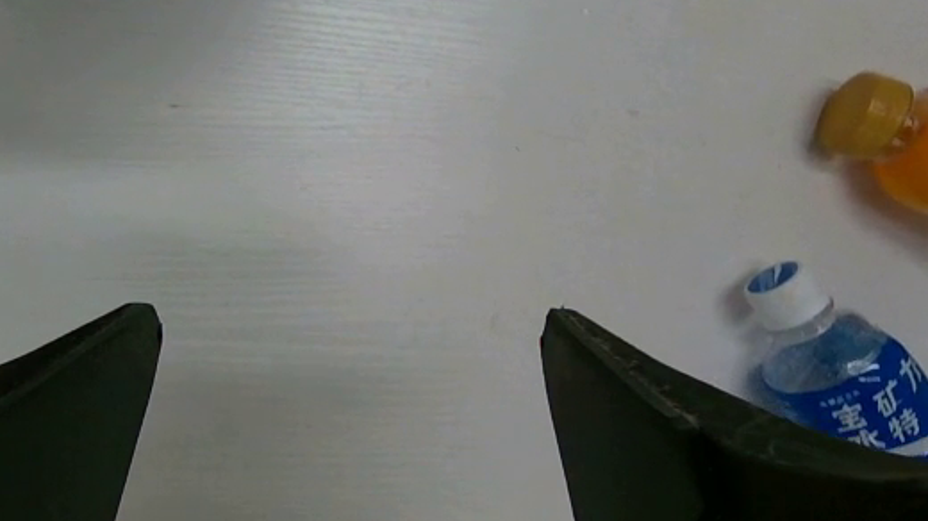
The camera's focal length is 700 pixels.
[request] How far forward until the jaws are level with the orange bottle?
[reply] Roughly 16.9 centimeters.
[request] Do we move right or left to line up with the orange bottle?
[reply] My answer: right.
